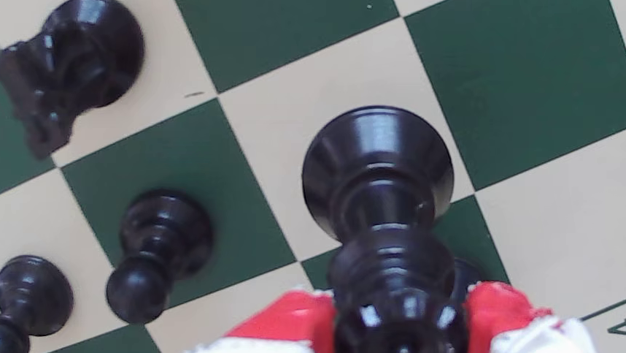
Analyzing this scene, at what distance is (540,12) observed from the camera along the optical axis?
0.157 meters

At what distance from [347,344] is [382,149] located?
1.59 inches

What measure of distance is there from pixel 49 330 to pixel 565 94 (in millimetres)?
114

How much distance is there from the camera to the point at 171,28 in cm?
16.2

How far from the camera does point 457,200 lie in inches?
6.70

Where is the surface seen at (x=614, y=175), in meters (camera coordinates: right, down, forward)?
(0.058, 0.000, 0.167)

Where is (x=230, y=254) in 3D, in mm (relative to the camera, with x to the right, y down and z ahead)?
(-16, 16, 177)

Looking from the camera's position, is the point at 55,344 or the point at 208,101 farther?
the point at 55,344

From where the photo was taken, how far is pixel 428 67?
0.162 meters

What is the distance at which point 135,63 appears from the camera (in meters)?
0.162

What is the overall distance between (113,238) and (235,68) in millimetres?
44

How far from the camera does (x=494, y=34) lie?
0.159 m

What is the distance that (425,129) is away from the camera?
0.149 meters

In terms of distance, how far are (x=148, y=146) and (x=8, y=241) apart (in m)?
0.040

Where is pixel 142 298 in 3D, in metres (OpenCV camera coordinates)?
(-0.029, 0.021, 0.151)

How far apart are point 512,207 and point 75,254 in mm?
88

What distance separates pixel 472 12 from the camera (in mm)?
157

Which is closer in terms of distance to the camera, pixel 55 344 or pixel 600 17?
pixel 600 17

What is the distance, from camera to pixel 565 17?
0.157 metres

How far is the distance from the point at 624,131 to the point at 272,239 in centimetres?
7.1
